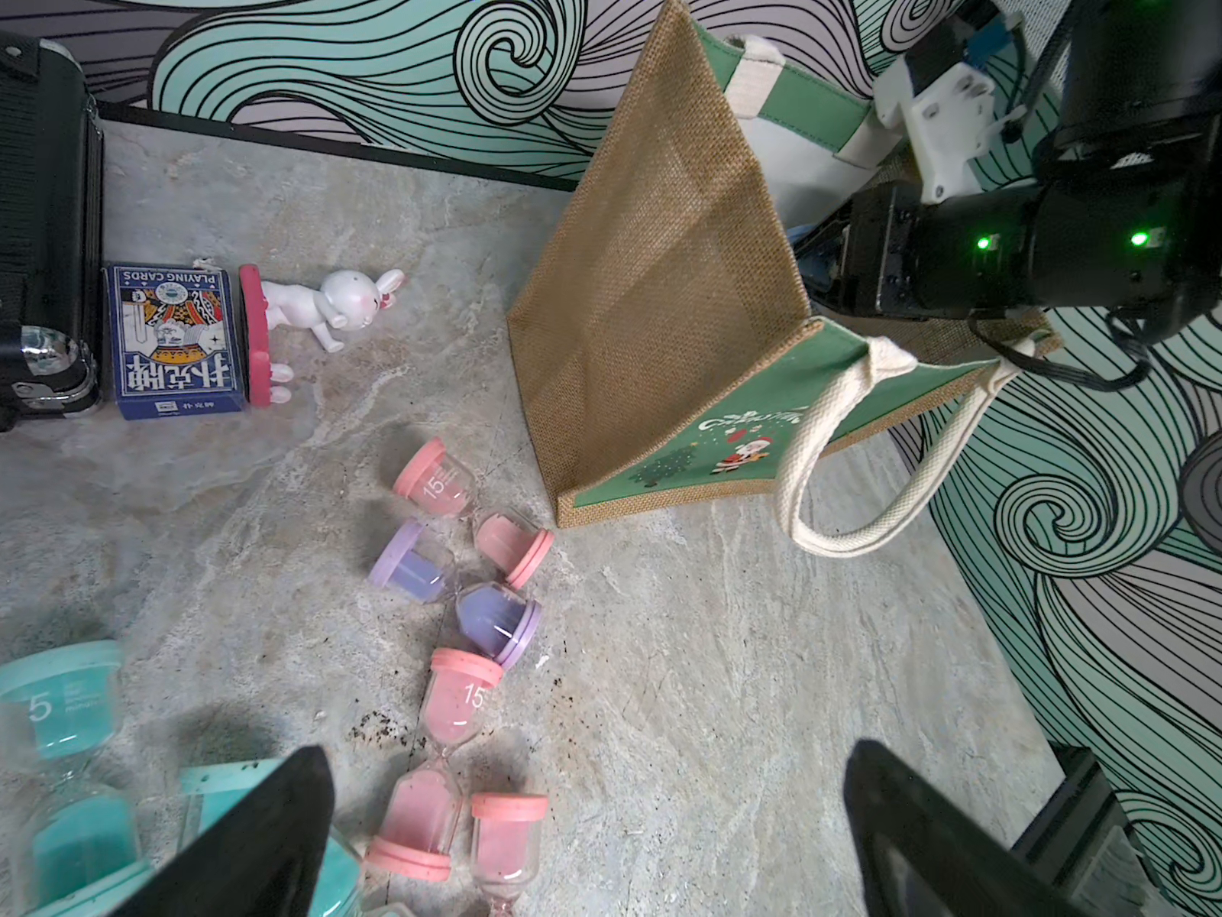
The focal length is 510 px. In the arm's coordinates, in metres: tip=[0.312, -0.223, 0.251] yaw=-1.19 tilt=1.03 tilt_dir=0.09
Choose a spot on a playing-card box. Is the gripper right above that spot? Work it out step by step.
Playing-card box: at (174, 341)
Where the gripper would land: (402, 762)
Offset right in the image ≈ -0.167 m
Offset up in the image ≈ 0.206 m
Image right, in the arm's axes = (cos(yaw), sin(yaw)) = (cos(-1.19), sin(-1.19)) = (0.372, -0.928)
Image up, in the arm's axes = (-sin(yaw), cos(yaw)) = (0.928, 0.372)
Move = offset right * image right + offset up * image up = -0.167 * (0.372, -0.928) + 0.206 * (0.928, 0.372) = (0.129, 0.232) m
Target = tip + move = (0.312, -0.223) + (0.129, 0.232) = (0.441, 0.009) m
Length of the move = sqrt(0.129^2 + 0.232^2) = 0.265 m
Lined up (within 0.02 m)? 0.265 >= 0.02, so no
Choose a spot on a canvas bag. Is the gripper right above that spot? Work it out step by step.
Canvas bag: at (657, 318)
Where the gripper would land: (402, 762)
Offset right in the image ≈ 0.079 m
Offset up in the image ≈ 0.200 m
Image right, in the arm's axes = (cos(yaw), sin(yaw)) = (cos(-1.19), sin(-1.19)) = (0.372, -0.928)
Image up, in the arm's axes = (-sin(yaw), cos(yaw)) = (0.928, 0.372)
Move = offset right * image right + offset up * image up = 0.079 * (0.372, -0.928) + 0.200 * (0.928, 0.372) = (0.215, 0.001) m
Target = tip + move = (0.312, -0.223) + (0.215, 0.001) = (0.527, -0.222) m
Length of the move = sqrt(0.215^2 + 0.001^2) = 0.215 m
Lined up (within 0.02 m)? 0.215 >= 0.02, so no
